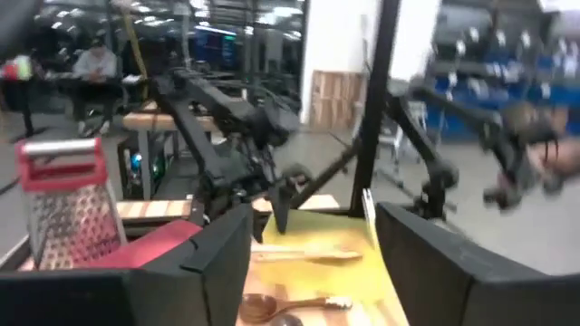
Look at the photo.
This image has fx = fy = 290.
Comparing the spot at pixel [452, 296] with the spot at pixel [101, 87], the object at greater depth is the spot at pixel [101, 87].
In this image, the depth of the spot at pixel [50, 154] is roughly 0.46 m.
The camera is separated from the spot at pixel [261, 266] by 0.55 m.
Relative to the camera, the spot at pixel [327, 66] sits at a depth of 4.91 m.
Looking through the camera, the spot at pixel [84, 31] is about 3.83 m away.
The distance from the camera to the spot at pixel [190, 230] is 0.62 m.
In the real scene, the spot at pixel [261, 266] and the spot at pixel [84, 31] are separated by 4.68 m, point to point.
